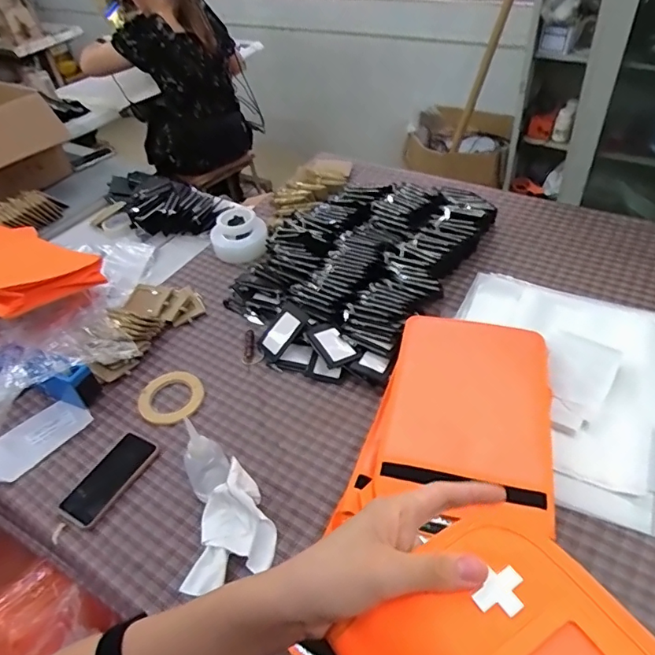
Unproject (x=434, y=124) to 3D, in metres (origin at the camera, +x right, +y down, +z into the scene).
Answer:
(0.510, -0.968, 2.382)

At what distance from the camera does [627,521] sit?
0.683m

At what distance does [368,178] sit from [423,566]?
126.6 cm

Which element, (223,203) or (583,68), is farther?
(583,68)

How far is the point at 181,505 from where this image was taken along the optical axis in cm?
76.7

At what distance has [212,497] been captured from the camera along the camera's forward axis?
2.403 ft

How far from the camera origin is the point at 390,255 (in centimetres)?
104.4

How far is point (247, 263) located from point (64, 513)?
0.640 m

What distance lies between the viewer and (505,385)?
779 mm

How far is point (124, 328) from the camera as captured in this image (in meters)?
1.018

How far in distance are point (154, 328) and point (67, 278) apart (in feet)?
0.676

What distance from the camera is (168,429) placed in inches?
34.30

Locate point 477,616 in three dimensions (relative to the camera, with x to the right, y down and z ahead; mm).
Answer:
(83, 160, 277)

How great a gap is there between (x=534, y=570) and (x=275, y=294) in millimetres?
803

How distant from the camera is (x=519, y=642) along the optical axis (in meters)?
0.264

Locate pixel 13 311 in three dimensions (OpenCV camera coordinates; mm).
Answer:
(-608, -31, 966)

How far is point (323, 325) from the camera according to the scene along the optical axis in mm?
965

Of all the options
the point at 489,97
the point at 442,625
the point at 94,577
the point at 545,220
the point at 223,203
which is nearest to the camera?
the point at 442,625

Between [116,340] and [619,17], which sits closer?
[116,340]

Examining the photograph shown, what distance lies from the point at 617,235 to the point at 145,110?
193.2 centimetres

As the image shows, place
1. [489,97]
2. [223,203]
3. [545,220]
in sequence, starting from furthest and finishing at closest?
[489,97], [223,203], [545,220]

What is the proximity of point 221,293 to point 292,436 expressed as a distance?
1.386 ft

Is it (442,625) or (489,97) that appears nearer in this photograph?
(442,625)
